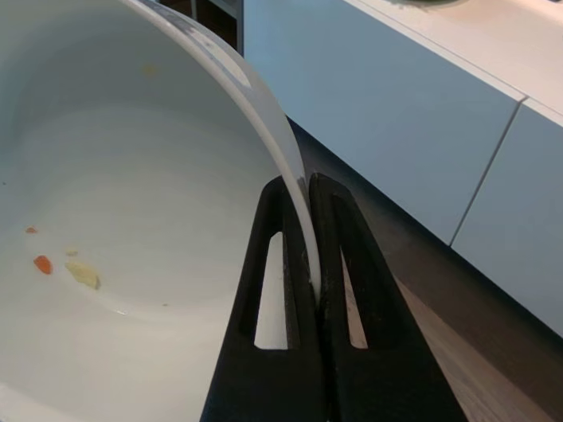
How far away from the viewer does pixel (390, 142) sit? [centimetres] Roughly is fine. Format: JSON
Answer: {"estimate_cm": 85}
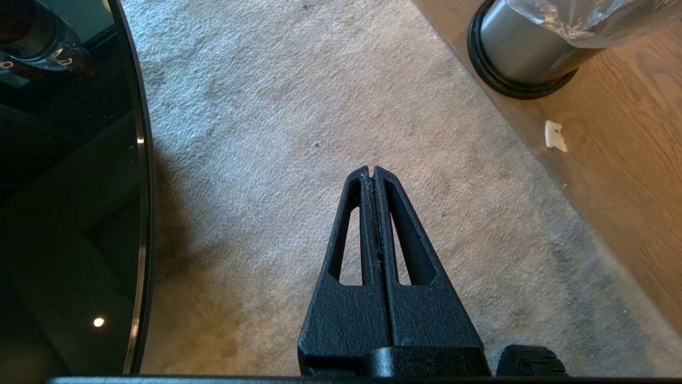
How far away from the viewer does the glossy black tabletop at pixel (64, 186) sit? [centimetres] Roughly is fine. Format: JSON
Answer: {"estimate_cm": 22}
